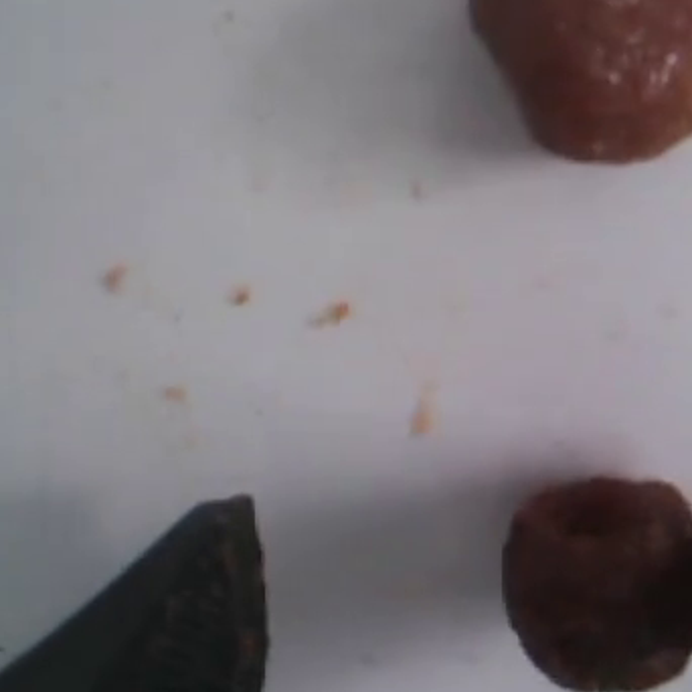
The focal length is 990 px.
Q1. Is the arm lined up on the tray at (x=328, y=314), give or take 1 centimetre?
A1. Nope

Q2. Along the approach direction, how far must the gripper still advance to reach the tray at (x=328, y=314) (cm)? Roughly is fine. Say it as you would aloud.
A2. Two centimetres

